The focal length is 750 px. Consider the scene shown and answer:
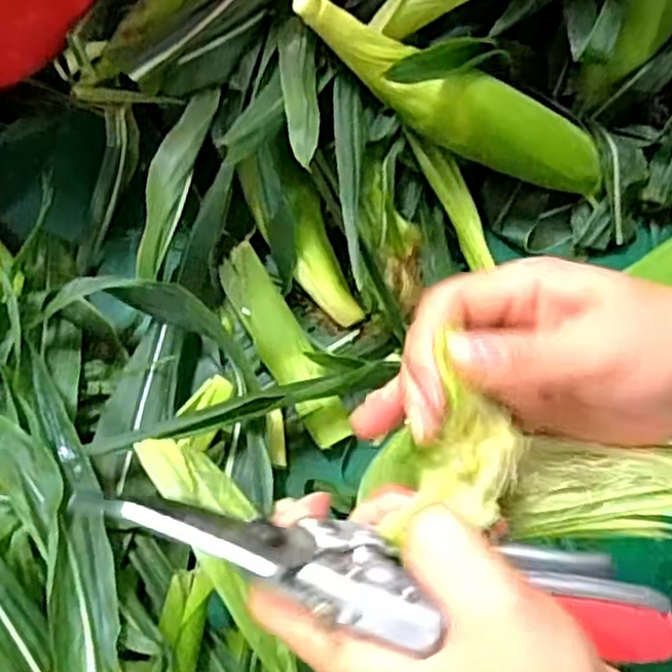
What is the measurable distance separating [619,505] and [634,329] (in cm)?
7.6

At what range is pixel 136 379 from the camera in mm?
514

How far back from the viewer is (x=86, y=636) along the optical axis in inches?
15.84

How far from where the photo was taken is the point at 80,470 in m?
0.452

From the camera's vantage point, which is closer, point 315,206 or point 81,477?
point 81,477

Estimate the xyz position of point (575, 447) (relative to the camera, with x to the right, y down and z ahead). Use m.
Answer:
(0.094, 0.044, 0.294)

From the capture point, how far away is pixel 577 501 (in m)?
0.292

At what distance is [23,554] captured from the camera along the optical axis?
44.2cm

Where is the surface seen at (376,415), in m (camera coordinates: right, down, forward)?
(0.014, 0.028, 0.265)

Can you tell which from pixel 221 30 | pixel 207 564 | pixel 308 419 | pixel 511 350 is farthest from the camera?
pixel 308 419

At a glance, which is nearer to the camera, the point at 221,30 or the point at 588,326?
the point at 588,326

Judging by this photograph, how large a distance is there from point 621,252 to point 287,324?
26.7 cm

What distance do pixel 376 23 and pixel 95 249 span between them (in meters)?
0.265

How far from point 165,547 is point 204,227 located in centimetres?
22.1

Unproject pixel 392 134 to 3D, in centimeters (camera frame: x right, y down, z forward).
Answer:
(3.8, -13.8, 51.7)

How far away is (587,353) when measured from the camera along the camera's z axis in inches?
9.94

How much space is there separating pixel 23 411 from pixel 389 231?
0.867 feet

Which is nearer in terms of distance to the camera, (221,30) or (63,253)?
(221,30)

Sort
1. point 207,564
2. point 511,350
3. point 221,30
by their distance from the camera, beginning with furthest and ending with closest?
1. point 221,30
2. point 207,564
3. point 511,350

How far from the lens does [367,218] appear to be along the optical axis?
0.526 meters

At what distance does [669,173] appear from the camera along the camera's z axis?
574 millimetres

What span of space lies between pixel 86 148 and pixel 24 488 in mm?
314

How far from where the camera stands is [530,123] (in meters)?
0.531
